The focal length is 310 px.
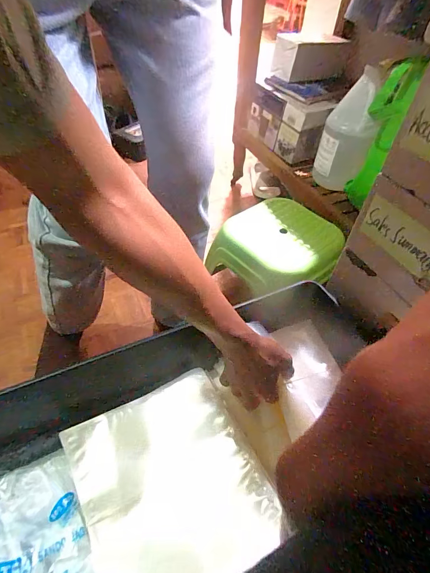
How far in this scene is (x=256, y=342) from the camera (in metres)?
0.399

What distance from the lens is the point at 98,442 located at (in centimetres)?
47.2

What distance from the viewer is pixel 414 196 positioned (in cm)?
39.2

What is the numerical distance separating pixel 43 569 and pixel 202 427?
28.1 centimetres

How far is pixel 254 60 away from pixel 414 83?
551 mm

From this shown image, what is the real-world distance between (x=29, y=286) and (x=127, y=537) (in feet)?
2.518

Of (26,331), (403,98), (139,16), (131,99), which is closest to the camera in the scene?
(139,16)

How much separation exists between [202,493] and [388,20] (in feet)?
4.036

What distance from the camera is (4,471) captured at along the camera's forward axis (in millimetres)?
464

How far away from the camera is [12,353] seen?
79.6cm

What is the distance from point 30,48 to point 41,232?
1.069 ft

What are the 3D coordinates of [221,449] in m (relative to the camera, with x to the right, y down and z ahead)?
(0.011, 0.262, 0.471)

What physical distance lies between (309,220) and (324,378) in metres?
0.372

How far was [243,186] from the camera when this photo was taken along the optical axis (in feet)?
4.395

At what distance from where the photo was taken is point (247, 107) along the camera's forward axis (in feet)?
3.675

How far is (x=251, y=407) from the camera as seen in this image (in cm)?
47.5

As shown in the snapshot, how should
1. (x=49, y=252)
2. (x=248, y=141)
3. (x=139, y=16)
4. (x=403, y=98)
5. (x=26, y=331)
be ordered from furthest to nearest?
(x=248, y=141) → (x=26, y=331) → (x=403, y=98) → (x=49, y=252) → (x=139, y=16)

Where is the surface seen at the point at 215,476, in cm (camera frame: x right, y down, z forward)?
(0.1, 29.4, 45.1)

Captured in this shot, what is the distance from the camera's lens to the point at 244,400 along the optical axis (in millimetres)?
482

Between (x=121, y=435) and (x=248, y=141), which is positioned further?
(x=248, y=141)

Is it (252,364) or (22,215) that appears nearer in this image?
(252,364)

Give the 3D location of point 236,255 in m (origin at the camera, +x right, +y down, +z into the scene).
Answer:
(0.049, -0.065, 0.697)

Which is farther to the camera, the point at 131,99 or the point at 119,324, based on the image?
the point at 119,324
